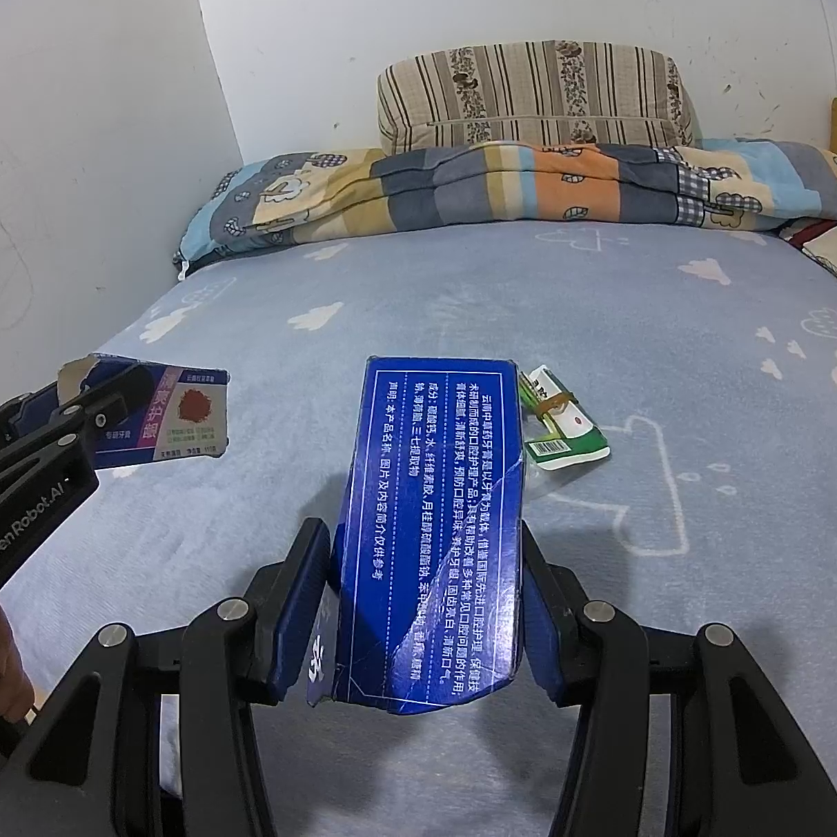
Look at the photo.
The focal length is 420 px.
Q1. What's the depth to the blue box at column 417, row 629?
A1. About 8.7 centimetres.

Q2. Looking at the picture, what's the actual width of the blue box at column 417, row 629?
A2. About 4.4 centimetres.

